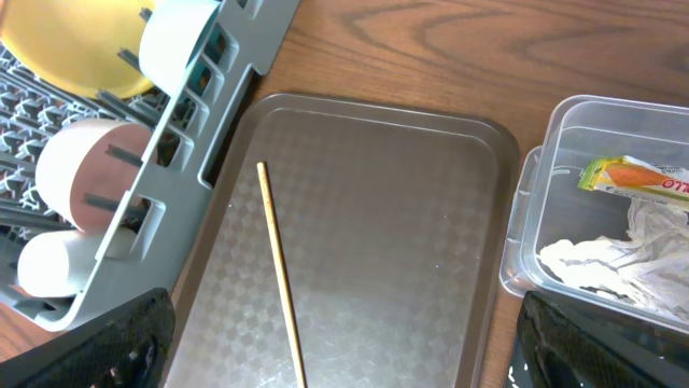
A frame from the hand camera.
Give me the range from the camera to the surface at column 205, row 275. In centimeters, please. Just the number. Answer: 37.2
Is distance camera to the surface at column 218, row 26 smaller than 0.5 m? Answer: Yes
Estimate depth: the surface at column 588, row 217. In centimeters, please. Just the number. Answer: 29.3
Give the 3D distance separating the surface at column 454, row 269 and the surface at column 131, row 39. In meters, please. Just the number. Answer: 0.447
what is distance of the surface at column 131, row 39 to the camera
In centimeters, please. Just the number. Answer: 41.6
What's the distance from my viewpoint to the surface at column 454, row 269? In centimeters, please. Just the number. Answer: 31.4
